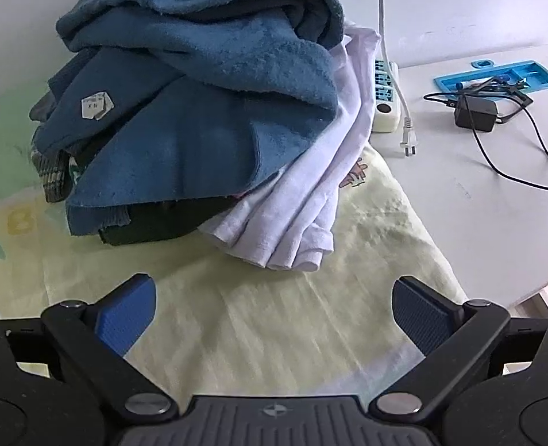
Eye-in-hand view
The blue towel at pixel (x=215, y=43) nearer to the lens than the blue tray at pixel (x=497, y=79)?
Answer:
Yes
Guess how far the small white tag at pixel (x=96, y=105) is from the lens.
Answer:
33.3 centimetres
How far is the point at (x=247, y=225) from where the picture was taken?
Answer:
31.4 centimetres
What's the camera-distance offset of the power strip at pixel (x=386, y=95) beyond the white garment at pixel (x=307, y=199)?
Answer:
25.1 centimetres
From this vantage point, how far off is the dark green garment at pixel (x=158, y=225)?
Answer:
33.2 centimetres
